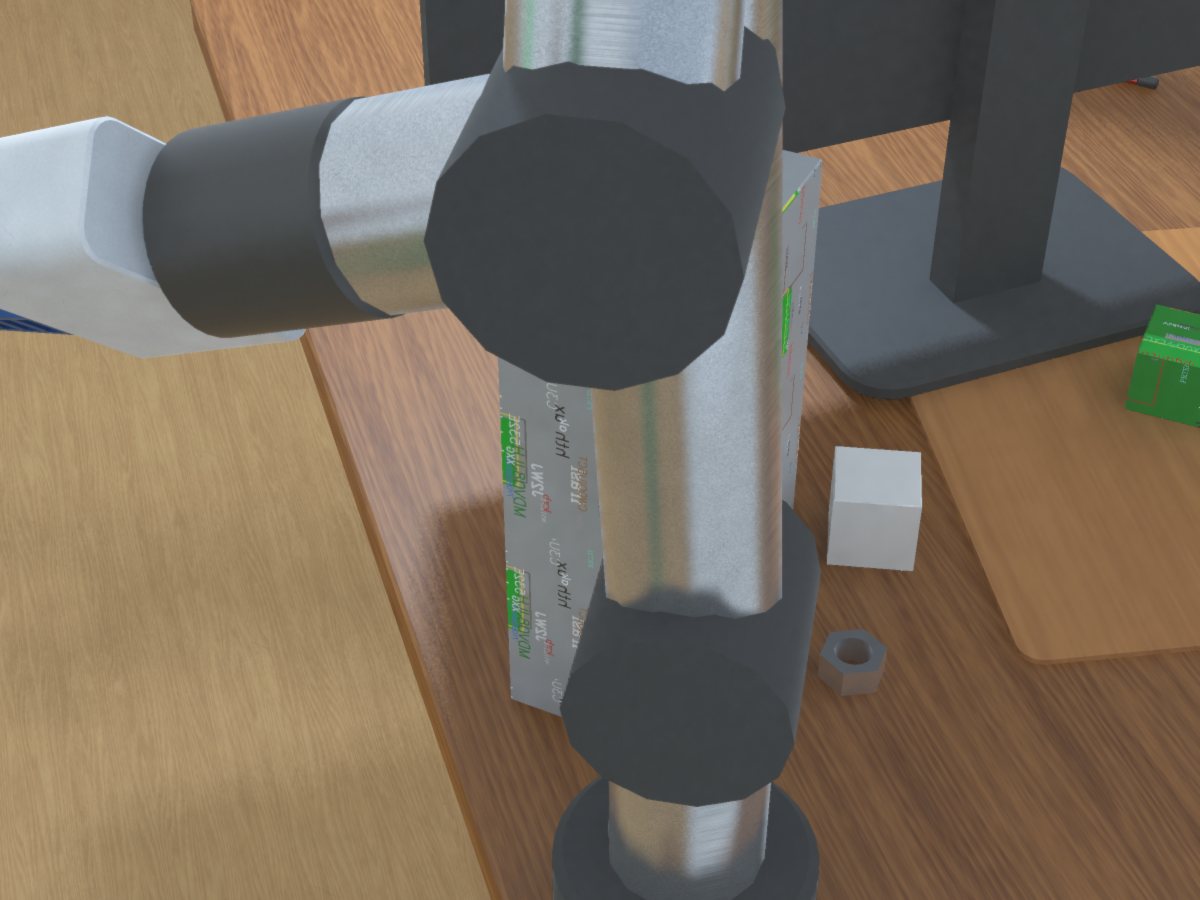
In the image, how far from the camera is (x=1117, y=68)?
1.016 m

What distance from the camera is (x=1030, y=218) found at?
101.8 cm

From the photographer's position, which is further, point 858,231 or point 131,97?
point 131,97

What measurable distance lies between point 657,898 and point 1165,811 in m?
0.223

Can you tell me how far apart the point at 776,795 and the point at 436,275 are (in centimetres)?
34.3

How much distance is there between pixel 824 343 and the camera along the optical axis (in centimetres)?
100.5

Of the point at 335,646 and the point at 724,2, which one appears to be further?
the point at 335,646

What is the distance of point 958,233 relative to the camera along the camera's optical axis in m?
1.010

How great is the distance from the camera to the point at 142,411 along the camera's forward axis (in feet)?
7.801

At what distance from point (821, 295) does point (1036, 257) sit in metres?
0.117

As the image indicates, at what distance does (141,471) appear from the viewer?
2.287 metres

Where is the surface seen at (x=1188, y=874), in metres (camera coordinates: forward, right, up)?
(0.750, 0.229, -0.165)

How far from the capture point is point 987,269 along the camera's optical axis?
1028 millimetres

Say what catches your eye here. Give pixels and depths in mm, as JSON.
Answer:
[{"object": "cube", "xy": [874, 508], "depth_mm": 865}]

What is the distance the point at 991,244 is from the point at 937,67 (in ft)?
0.343

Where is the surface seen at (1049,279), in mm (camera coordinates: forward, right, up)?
(1051, 245, 93)

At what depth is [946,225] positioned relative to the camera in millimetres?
1019

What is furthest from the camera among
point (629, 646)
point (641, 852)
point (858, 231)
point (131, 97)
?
point (131, 97)
